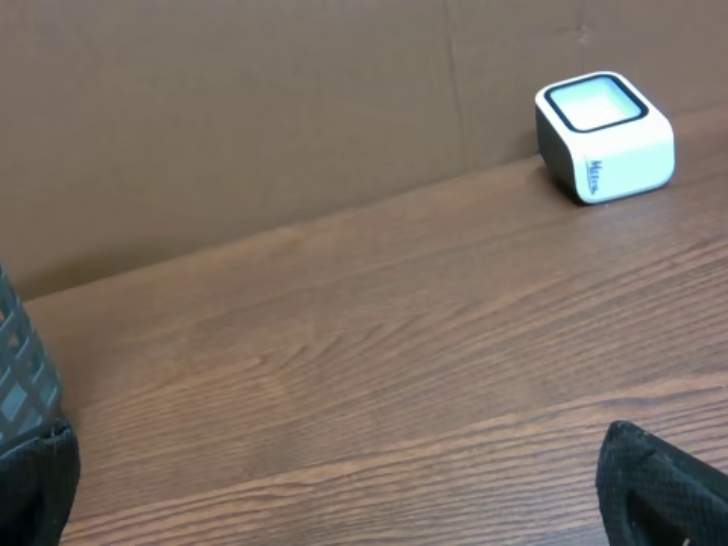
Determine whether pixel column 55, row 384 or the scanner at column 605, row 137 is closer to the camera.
pixel column 55, row 384
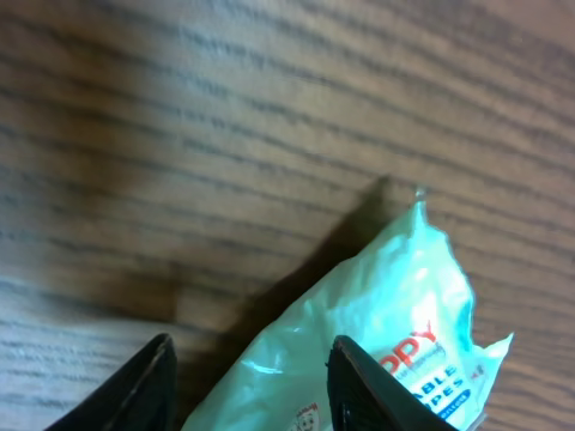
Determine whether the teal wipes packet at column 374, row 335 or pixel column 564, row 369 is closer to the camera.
teal wipes packet at column 374, row 335
